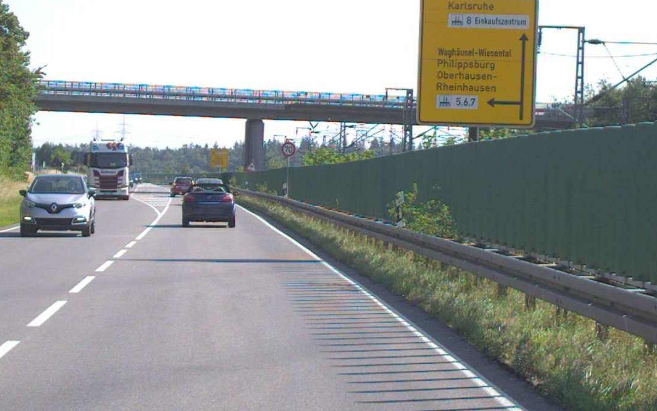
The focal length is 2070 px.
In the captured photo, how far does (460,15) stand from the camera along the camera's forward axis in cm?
3999

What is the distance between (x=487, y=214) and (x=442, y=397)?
11.7 metres

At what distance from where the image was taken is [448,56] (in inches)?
1575

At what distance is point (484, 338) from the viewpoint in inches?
783

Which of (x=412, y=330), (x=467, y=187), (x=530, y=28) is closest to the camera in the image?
(x=412, y=330)

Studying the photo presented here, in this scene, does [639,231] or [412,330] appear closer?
[639,231]

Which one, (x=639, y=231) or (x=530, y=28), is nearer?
(x=639, y=231)

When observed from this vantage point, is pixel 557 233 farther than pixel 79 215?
No

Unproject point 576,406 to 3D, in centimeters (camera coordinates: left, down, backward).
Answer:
(-170, 136, -1429)

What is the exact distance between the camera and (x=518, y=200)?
23499mm

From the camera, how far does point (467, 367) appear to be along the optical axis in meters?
16.8

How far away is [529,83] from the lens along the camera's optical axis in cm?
3984

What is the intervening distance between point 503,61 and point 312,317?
61.2 feet

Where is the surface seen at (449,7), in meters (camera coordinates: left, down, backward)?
(-2.32, -3.77, -40.00)

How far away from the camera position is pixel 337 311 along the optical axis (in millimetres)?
23173

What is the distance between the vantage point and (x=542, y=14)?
3980 cm

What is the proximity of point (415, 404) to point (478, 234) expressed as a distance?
1303 cm

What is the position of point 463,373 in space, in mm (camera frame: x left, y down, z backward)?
(-1057, 1307, -16274)

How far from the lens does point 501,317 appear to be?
21.3 m

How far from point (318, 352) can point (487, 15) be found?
22923mm

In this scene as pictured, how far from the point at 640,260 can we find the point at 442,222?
12.0m

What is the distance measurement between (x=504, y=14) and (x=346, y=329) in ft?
66.3

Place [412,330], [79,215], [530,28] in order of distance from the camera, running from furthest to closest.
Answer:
[79,215] → [530,28] → [412,330]
